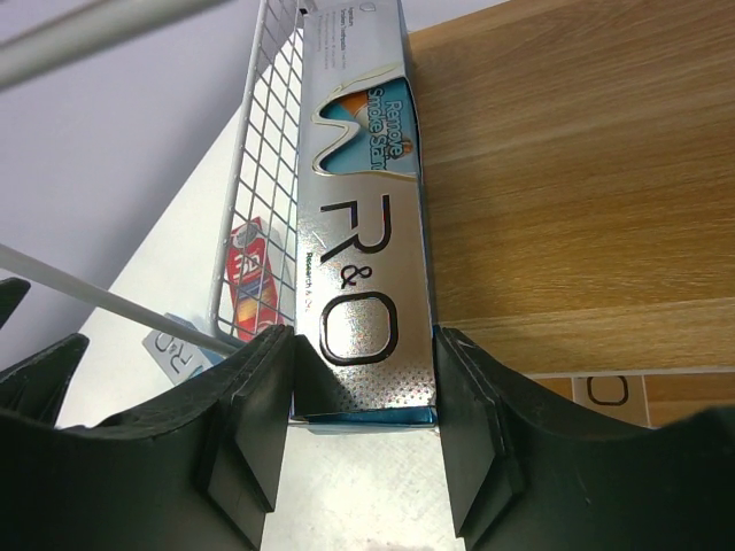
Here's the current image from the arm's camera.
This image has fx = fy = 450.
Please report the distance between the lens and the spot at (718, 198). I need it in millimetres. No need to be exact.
152
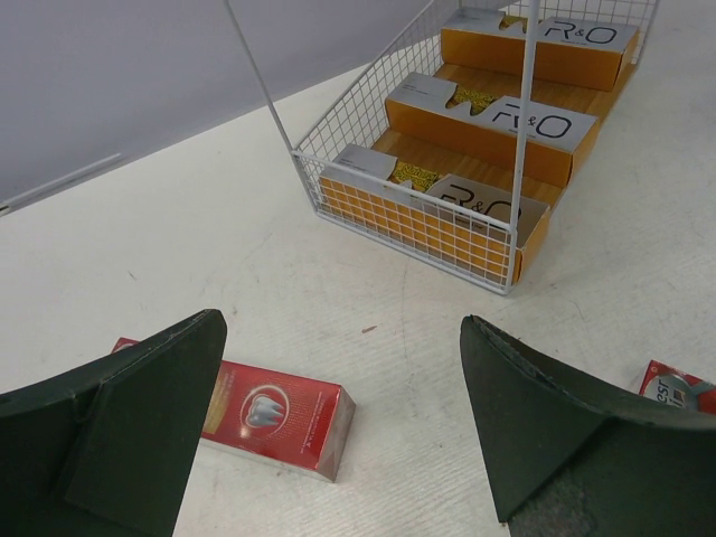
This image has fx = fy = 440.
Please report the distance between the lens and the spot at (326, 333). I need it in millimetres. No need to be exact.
357
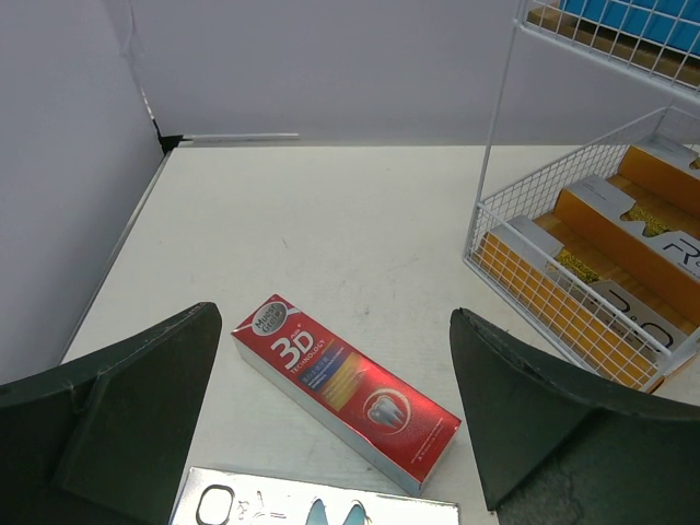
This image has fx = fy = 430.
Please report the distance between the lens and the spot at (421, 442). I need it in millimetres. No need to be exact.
300
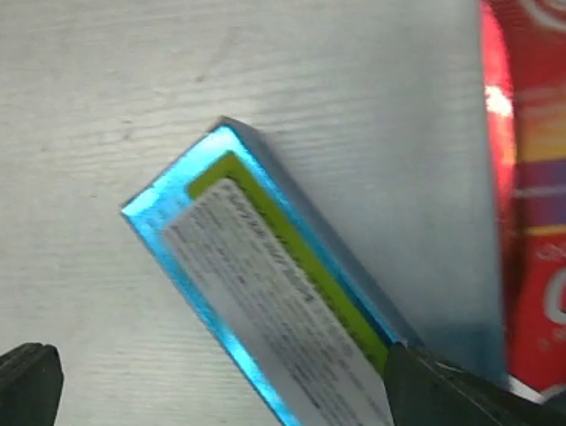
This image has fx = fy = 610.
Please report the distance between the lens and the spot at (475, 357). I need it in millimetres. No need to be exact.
224
